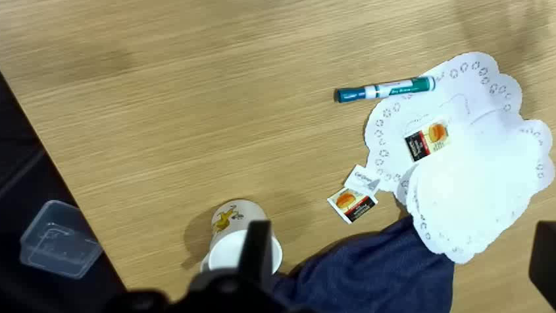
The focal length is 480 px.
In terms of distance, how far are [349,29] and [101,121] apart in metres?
0.314

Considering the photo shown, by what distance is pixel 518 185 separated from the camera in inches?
29.11

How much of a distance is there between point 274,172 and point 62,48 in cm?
29.1

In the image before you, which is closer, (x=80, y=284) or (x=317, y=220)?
(x=317, y=220)

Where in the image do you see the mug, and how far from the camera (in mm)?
(235, 218), 614 mm

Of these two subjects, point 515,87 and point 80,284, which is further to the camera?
point 80,284

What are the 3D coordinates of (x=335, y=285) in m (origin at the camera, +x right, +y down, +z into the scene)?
(0.090, 0.202, 0.739)

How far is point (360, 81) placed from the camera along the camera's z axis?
62.4 cm

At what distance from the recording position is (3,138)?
1274 millimetres

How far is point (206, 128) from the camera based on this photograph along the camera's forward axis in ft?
2.023

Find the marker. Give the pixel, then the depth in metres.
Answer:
(385, 89), 0.614 metres

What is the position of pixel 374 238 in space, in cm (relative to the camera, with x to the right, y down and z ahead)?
(14.9, 12.7, 73.5)

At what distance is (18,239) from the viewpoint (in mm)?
920

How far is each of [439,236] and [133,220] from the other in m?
0.450

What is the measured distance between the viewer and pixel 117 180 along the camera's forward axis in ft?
2.051

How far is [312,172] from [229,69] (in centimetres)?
18.6

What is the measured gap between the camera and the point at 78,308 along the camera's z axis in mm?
1025

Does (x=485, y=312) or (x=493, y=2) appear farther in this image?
(x=485, y=312)

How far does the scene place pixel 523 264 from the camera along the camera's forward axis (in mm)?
853
